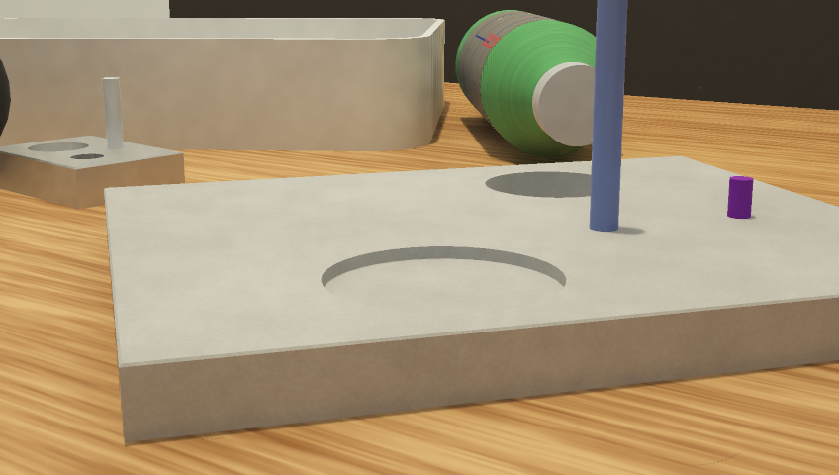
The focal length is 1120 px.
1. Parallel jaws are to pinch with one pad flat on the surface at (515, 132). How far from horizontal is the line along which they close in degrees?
39
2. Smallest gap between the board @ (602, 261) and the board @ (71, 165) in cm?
3.9
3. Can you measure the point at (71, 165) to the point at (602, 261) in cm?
20.1
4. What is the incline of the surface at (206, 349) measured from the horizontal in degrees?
0
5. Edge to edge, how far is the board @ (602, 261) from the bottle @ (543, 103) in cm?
3.3
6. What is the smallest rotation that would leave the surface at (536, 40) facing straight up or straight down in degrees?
32
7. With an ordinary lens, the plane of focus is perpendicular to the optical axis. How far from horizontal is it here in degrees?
76
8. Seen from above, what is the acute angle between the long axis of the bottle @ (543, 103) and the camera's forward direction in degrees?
4
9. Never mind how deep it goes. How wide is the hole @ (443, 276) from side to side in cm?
5.2
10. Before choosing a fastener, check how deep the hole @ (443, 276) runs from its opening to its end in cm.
0.3
